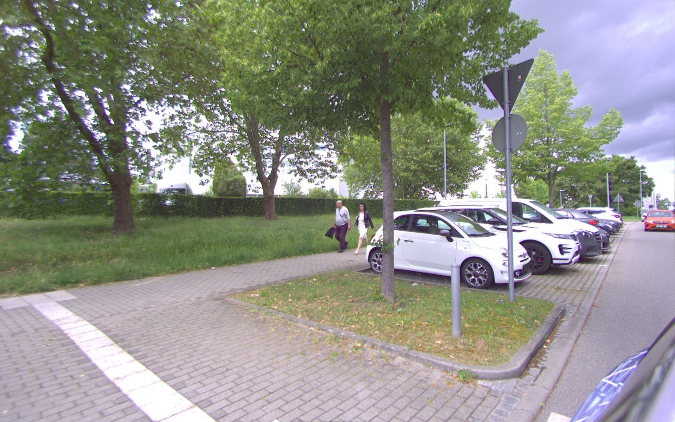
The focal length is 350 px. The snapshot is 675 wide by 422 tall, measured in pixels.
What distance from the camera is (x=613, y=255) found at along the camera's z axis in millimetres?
10969

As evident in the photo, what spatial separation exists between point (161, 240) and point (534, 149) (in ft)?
53.0

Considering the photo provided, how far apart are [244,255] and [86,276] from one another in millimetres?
3754

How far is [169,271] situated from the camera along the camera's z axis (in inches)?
317

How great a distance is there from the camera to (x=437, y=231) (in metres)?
7.40

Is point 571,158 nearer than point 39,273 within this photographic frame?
No

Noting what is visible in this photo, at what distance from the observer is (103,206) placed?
1940 cm

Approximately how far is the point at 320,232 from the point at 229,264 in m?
6.06

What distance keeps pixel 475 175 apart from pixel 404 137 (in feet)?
23.2

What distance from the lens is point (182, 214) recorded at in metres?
20.1

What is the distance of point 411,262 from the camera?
25.7 ft

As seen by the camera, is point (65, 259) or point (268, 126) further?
point (65, 259)

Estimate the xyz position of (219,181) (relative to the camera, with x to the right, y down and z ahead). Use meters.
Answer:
(-12.19, -2.57, 37.38)

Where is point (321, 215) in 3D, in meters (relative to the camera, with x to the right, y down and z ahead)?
(-0.81, 0.59, 24.11)

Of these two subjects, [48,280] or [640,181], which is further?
[640,181]

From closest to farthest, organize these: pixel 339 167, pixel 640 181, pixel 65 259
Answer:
pixel 65 259, pixel 339 167, pixel 640 181

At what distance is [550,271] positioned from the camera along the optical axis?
8343 mm

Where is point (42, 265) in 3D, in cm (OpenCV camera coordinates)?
(-649, 126, 780)

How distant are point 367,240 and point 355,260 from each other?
4.41m

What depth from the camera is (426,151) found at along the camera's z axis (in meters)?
29.7

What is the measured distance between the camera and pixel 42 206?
61.6 ft

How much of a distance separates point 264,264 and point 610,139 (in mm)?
16393

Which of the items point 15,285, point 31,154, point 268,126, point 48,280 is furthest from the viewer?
point 31,154
